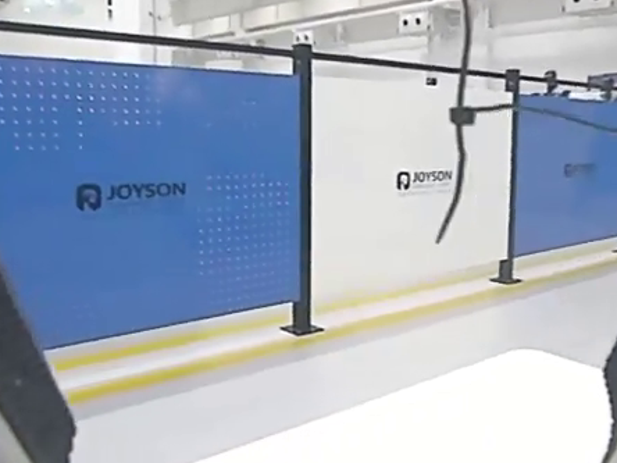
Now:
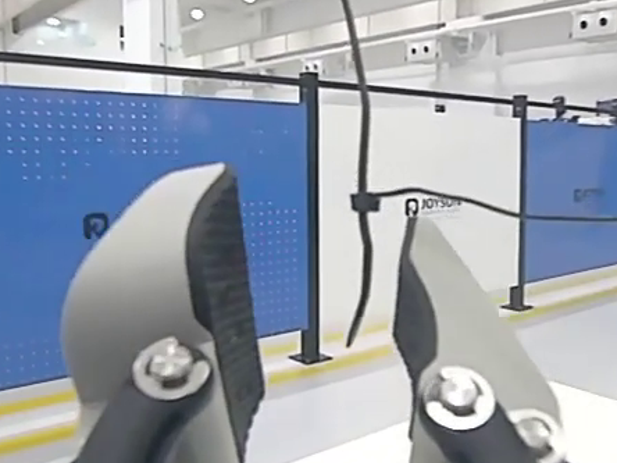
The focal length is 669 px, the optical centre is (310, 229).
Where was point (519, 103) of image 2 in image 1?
[511, 77]
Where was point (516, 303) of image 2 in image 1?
[505, 277]
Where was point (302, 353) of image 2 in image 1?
[293, 324]
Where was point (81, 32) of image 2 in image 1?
[68, 0]
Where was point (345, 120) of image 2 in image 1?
[337, 92]
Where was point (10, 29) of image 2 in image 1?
out of view
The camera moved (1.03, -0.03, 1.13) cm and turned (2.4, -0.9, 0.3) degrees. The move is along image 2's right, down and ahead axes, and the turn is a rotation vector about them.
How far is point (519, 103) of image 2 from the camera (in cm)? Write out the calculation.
Match in image 1: (511, 77)
Lens distortion: small
Corrected for the turn = (511, 77) rotated by (-2.4, 0.9, -0.3) degrees = (520, 104)
Shift in x = 520 - 519 = 1 px, too small to triangulate
Depth by eye ≈ 343.4 cm
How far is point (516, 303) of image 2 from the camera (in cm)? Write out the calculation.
Match in image 1: (505, 277)
Lens distortion: small
Corrected for the turn = (505, 277) rotated by (-2.4, 0.9, -0.3) degrees = (518, 305)
Shift in x = 518 - 516 = 2 px, too small to triangulate
Depth by eye ≈ 344.3 cm
